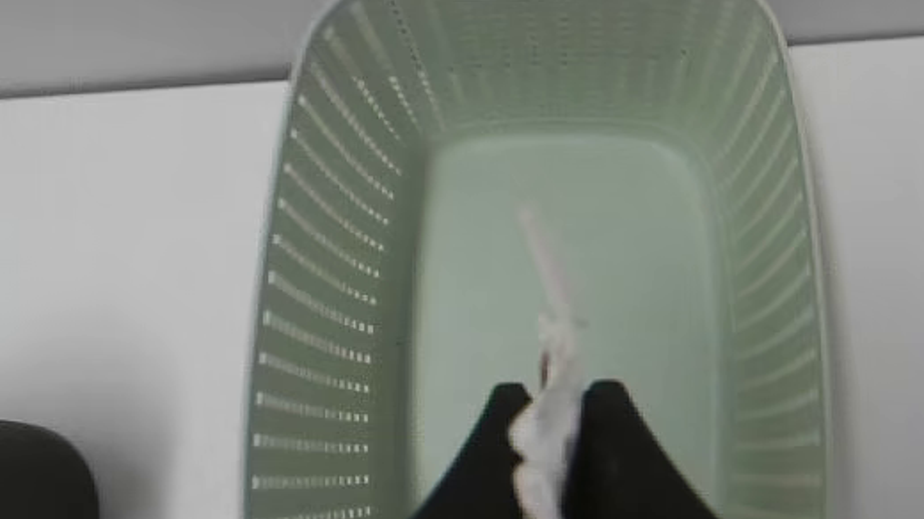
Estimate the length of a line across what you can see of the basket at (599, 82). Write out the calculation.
Actual size ≈ 16.5 cm
Edges: (260, 298), (816, 258)
Apparent size = √((816 - 260)² + (298 - 258)²) = 557 px
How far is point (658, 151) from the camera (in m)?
0.35
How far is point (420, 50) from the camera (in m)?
0.32
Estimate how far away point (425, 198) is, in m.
0.34
